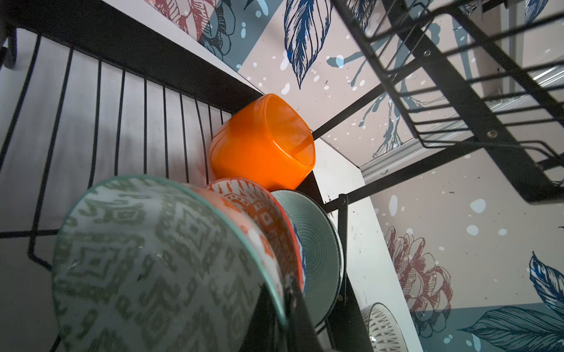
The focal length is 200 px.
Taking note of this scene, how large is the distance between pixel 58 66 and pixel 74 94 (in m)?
0.025

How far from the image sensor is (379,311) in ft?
0.942

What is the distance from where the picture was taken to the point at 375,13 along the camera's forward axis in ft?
1.251

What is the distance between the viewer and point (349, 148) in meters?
0.680

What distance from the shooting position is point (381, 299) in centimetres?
41.3

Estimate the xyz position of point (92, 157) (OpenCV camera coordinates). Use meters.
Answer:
(-0.152, -0.012, 0.159)

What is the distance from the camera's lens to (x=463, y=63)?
47.2 cm

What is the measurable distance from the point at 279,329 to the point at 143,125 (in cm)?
21.0

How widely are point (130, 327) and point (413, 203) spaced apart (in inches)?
28.17

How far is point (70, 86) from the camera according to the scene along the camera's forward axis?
6.60 inches

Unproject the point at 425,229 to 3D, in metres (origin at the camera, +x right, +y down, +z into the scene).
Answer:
(0.421, 0.155, 0.579)

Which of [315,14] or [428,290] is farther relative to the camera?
[428,290]

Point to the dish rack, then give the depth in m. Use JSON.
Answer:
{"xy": [137, 52], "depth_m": 0.189}

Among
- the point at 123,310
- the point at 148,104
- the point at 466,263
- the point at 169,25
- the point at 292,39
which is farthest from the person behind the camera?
the point at 466,263

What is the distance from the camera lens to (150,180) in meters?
0.086

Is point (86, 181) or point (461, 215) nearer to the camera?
point (86, 181)

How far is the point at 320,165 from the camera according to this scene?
1.588ft

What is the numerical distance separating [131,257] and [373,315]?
319 mm
